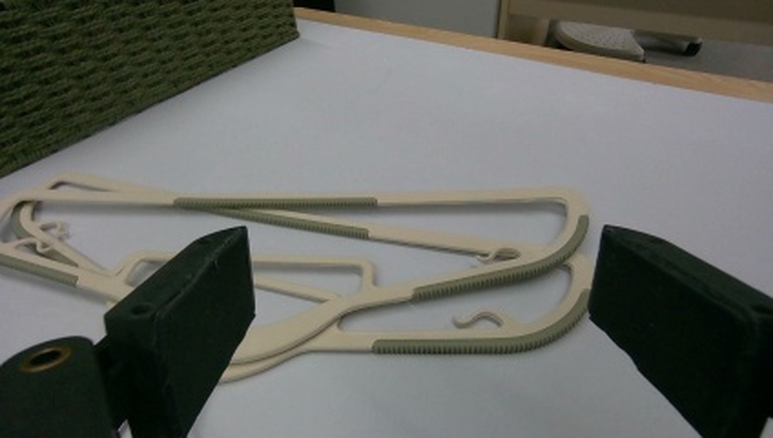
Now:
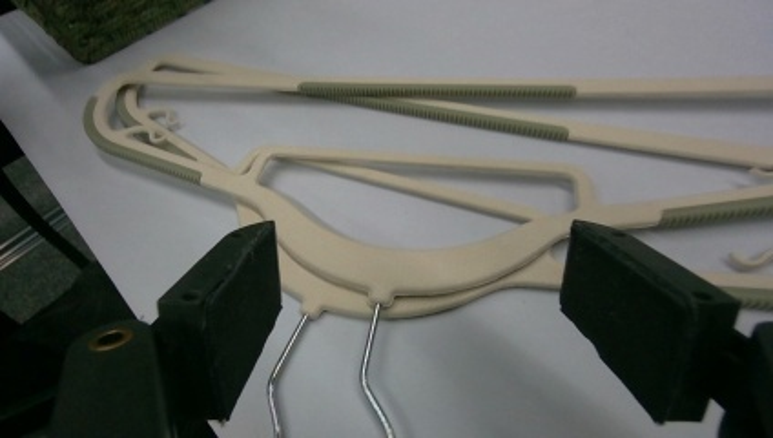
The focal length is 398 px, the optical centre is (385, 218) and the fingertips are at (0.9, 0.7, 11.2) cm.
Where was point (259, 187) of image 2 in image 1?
[127, 286]
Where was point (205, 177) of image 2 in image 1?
[80, 281]
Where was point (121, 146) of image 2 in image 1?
[8, 257]
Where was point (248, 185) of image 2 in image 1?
[118, 285]
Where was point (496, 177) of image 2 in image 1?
[312, 269]
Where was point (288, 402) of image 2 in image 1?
out of view
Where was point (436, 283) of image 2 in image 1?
[248, 353]
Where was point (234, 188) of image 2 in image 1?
[105, 289]
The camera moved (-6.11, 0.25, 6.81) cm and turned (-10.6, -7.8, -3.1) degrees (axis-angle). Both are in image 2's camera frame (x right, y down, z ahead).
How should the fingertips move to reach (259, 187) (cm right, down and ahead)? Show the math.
In image 1: (127, 286)
Lens distortion: small
Corrected for the turn = (127, 286) rotated by (10.6, 7.8, 3.1) degrees = (199, 198)
Shift in x = 199 - 259 = -60 px
Pixels from centre = 199 - 385 = -186 px
Depth = (focal length * move right - pixels from centre * move ahead) / shift = (398 * (-6.11) - (-186) * 6.81) / (-60) = (-2431.78 - (-1266.66)) / (-60) = -1165.12 / (-60) = 19.4 cm
Right of the camera = (x - centre x) * depth / focal length = (259 - 385) * 19.4 / 398 = -6.1 cm
Down from the camera = (y - centre y) * depth / focal length = (187 - 218) * 19.4 / 398 = -1.5 cm
Offset = (right, down, depth) - fingertips = (-6.1, -1.5, 19.4) - (0.9, 0.7, 11.2) = (-7.0, -2.2, 8.2) cm
Between the fingers? no
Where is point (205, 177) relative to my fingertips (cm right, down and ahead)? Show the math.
In image 1: (80, 281)
Lens distortion: small
Corrected for the turn = (80, 281) rotated by (10.6, 7.8, 3.1) degrees = (160, 191)
Shift in x = 160 - 205 = -45 px
Pixels from centre = 160 - 385 = -225 px
Depth = (focal length * move right - pixels from centre * move ahead) / shift = (398 * (-6.11) - (-225) * 6.81) / (-45) = (-2431.78 - (-1532.25)) / (-45) = -899.53 / (-45) = 20.0 cm
Right of the camera = (x - centre x) * depth / focal length = (205 - 385) * 20.0 / 398 = -9.0 cm
Down from the camera = (y - centre y) * depth / focal length = (177 - 218) * 20.0 / 398 = -2.1 cm
Offset = (right, down, depth) - fingertips = (-9.0, -2.1, 20.0) - (0.9, 0.7, 11.2) = (-9.9, -2.8, 8.8) cm
Between the fingers? no
